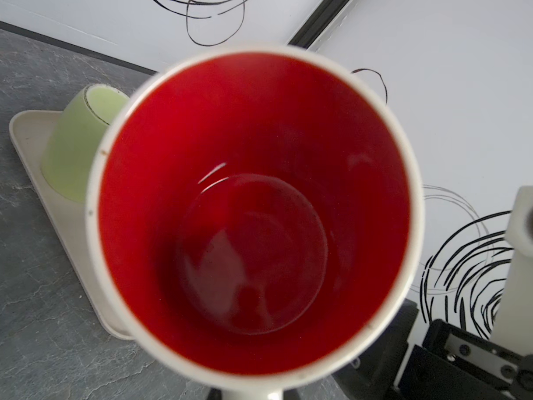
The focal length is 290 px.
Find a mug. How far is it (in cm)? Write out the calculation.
Pixel: (94, 106)
Edge pixels: (56, 191), (103, 85)
Size in the image = √((103 − 56)² + (191 − 85)²) = 116 px
Real size ≈ 11.8 cm
Depth = focal length × real size ÷ size in the image = 290 × 11.8 ÷ 116 = 29.5 cm
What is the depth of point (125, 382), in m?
0.279
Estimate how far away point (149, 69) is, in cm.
56.5
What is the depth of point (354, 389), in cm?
16.1
